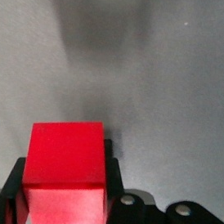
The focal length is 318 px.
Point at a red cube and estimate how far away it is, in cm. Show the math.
Location: (64, 172)
Opposite edges: (23, 174), (105, 174)
Apparent size = 105 - 23 = 82 px
Actual size ~ 3.5 cm
Depth = focal length * actual size / apparent size = 318 * 3.5 / 82 = 13.6 cm
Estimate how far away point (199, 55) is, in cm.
19.7
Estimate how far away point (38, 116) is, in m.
0.234
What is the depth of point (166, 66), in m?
0.203
